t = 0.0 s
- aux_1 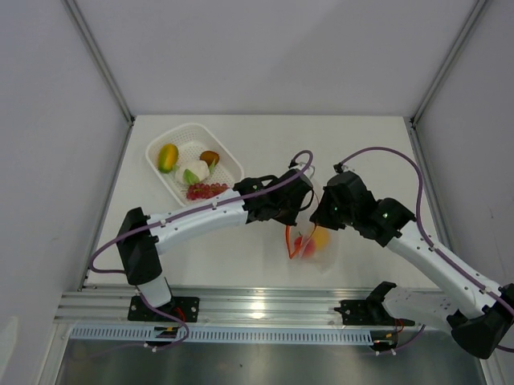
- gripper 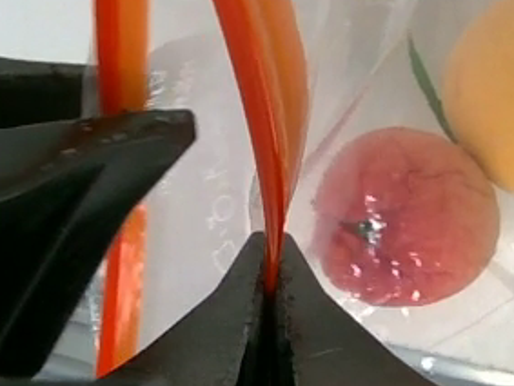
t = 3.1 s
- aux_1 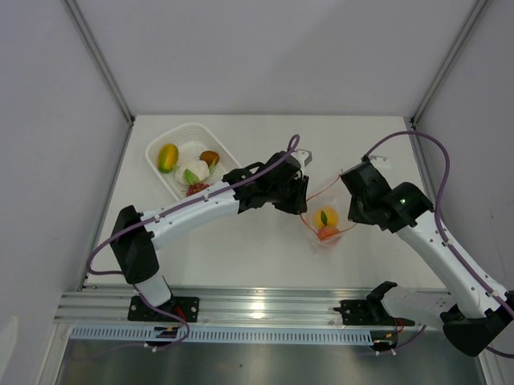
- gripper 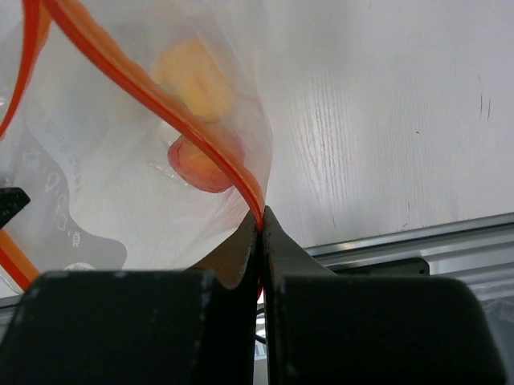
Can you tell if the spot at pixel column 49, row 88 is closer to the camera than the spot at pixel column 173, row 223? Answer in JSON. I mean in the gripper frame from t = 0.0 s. {"value": true}
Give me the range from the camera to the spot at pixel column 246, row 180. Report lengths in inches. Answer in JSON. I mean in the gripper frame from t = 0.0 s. {"value_in": 14.8}
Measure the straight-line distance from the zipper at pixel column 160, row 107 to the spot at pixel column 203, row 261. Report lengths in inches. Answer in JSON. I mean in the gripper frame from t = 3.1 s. {"value_in": 10.9}
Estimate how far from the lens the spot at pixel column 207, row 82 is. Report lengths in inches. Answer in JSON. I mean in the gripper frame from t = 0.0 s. {"value_in": 14.6}
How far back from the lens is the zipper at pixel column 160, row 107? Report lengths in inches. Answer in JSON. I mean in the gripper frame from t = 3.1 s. {"value_in": 13.4}
